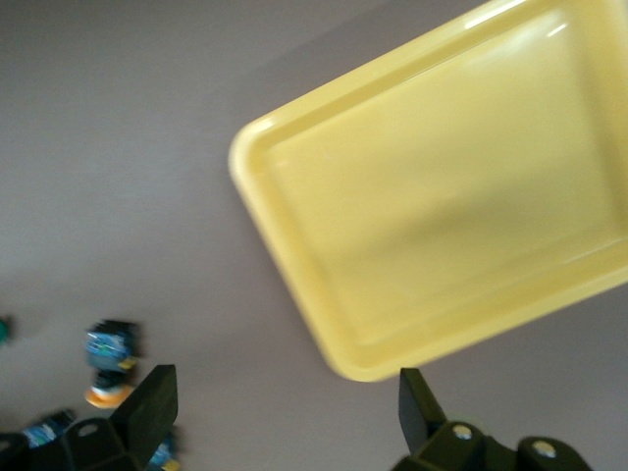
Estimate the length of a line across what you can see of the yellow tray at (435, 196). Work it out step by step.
Actual span ≈ 26.8 cm
Edges: (409, 42), (523, 322)
Apparent span = √((523 − 409)² + (322 − 42)²) = 302 px
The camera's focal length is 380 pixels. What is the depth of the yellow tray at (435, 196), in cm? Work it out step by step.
Distance from the camera = focal length × actual span / apparent span = 380 × 26.8 / 302 = 33.7 cm
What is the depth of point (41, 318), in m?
0.39
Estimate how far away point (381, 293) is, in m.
0.38
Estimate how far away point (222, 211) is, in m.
0.36
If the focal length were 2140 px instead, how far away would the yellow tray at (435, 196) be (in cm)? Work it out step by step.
Distance from the camera = focal length × actual span / apparent span = 2140 × 26.8 / 302 = 189.9 cm
